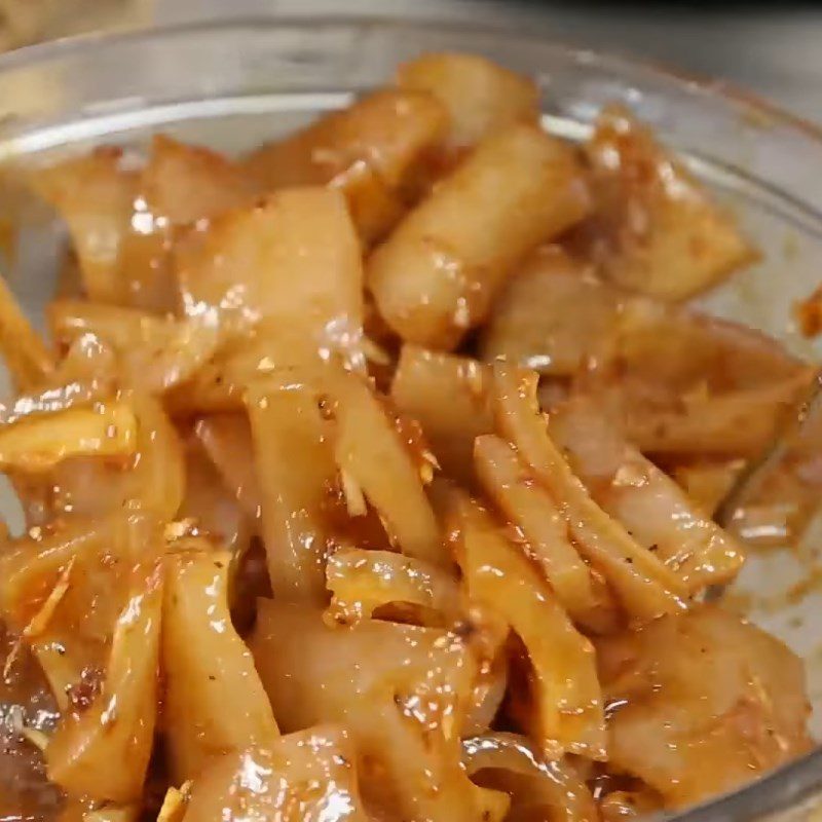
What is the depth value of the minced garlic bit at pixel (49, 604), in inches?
roughly 10.4 in
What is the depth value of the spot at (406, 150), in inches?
roughly 13.3 in
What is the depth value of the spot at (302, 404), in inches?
roughly 10.8 in
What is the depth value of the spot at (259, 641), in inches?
roughly 10.2 in
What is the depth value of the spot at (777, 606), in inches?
roughly 11.8 in
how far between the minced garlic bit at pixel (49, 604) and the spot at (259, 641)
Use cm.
roughly 3.5 cm
